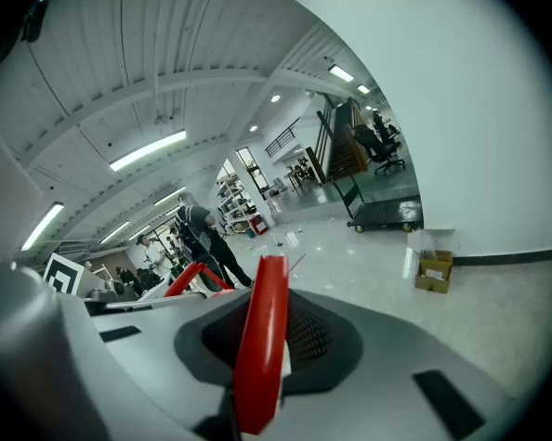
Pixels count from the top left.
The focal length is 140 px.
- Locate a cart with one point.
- (x=386, y=212)
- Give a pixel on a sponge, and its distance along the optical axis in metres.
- No sponge in view, so I can't say.
